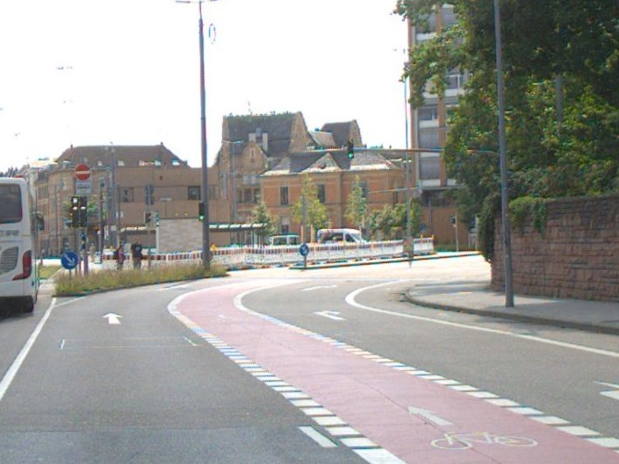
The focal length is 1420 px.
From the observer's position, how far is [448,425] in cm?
1191

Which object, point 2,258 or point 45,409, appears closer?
point 45,409

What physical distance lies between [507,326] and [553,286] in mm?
11586

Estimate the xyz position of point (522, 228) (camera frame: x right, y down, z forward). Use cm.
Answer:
(586, -9, 3973)

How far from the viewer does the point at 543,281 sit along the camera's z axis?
38242mm

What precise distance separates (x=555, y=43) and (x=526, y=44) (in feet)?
2.45

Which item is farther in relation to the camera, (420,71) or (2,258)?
(420,71)

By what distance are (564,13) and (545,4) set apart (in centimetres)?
104

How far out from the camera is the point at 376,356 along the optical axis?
19.6m

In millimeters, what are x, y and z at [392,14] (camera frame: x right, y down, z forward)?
(3412, -8547, 59016)

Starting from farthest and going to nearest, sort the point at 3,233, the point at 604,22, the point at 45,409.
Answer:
1. the point at 604,22
2. the point at 3,233
3. the point at 45,409

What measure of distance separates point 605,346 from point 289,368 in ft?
17.5

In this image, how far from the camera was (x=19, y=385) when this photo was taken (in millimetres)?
16204

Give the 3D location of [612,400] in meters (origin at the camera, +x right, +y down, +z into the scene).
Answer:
(2.83, 1.51, 13.59)

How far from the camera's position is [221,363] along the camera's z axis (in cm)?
1891

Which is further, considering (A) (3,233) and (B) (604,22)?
(B) (604,22)

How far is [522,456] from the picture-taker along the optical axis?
33.1 ft

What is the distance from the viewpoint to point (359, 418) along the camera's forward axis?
487 inches

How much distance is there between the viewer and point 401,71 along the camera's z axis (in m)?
61.2

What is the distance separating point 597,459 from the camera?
10.00 metres

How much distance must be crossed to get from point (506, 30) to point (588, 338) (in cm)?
1633

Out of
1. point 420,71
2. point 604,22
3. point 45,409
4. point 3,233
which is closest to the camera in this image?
point 45,409

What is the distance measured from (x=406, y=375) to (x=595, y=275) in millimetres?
18813
